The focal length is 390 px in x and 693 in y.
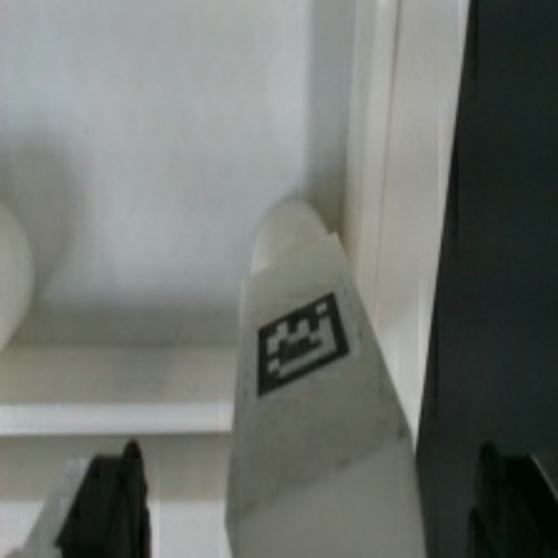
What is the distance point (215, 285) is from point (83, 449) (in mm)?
63

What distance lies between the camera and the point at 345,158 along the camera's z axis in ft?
0.495

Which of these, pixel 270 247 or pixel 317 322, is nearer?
pixel 317 322

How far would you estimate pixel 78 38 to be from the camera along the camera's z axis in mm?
135

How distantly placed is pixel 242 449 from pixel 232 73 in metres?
0.088

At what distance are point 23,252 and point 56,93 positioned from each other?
36mm

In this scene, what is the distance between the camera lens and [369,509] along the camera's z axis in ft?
0.219

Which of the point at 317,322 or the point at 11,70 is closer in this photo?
the point at 317,322

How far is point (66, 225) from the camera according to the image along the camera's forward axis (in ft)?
0.486

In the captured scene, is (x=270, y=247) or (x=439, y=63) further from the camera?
(x=270, y=247)

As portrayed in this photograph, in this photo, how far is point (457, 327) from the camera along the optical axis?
171mm

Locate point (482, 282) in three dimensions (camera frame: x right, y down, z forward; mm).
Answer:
(84, 2, 167)

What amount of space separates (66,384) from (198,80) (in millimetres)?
78

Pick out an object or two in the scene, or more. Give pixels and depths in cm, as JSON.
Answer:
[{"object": "dark counter", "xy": [487, 200], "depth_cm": 16.0}]

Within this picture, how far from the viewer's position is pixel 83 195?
5.76 inches

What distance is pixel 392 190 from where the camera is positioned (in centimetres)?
12.7

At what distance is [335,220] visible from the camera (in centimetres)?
15.6

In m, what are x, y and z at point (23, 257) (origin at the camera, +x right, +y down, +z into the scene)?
(-0.095, -0.003, 0.145)
